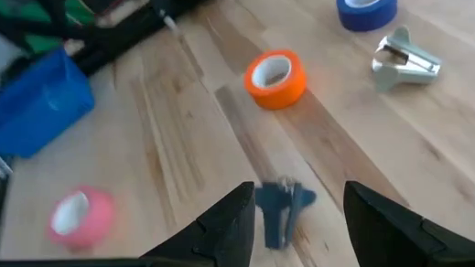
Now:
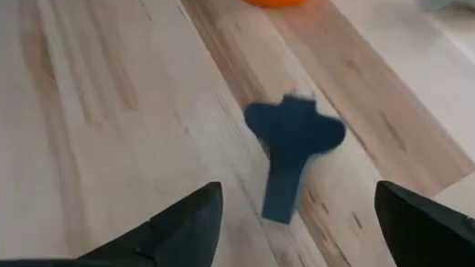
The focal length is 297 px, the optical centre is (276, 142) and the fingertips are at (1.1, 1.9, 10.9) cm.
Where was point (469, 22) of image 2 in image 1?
[413, 94]
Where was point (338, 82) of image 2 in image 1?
[318, 155]
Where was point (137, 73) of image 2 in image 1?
[203, 166]
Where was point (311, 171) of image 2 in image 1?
[299, 218]
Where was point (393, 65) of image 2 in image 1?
[354, 137]
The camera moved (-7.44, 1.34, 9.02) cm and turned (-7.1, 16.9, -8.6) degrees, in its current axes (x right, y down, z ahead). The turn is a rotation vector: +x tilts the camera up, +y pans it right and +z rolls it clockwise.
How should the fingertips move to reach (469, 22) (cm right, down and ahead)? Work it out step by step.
Same point in image 1: (413, 94)
Lens distortion: small
With the camera's turn undone = (413, 94) rotated by (7.1, -16.9, 8.6) degrees = (327, 75)
Shift in x = 327 - 469 = -142 px
Pixels from centre = 327 - 276 = 51 px
Depth = (focal length * move right - pixels from centre * move ahead) / shift = (297 * (-7.44) - 51 * 9.02) / (-142) = (-2209.68 - 460.02) / (-142) = -2669.7 / (-142) = 18.8 cm
Right of the camera ~ 12.4 cm
Down from the camera ~ -7.7 cm
From the fingertips = (right, down, depth) - fingertips = (12.4, -7.7, 18.8) - (1.1, 1.9, 10.9) = (11.3, -9.6, 7.9) cm
Between the fingers? no
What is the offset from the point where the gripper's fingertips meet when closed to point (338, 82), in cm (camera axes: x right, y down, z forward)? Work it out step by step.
Same point in image 1: (318, 155)
Lens distortion: small
With the camera's turn undone = (318, 155) rotated by (7.1, -16.9, 8.6) degrees = (230, 118)
Shift in x = 230 - 338 = -108 px
Pixels from centre = 230 - 276 = -46 px
Depth = (focal length * move right - pixels from centre * move ahead) / shift = (297 * (-7.44) - (-46) * 9.02) / (-108) = (-2209.68 - (-414.92)) / (-108) = -1794.76 / (-108) = 16.6 cm
Right of the camera = (x - centre x) * depth / focal length = (338 - 276) * 16.6 / 297 = 3.5 cm
Down from the camera = (y - centre y) * depth / focal length = (82 - 142) * 16.6 / 297 = -3.4 cm
From the fingertips = (right, down, depth) - fingertips = (3.5, -3.4, 16.6) - (1.1, 1.9, 10.9) = (2.4, -5.3, 5.7) cm
Between the fingers? no
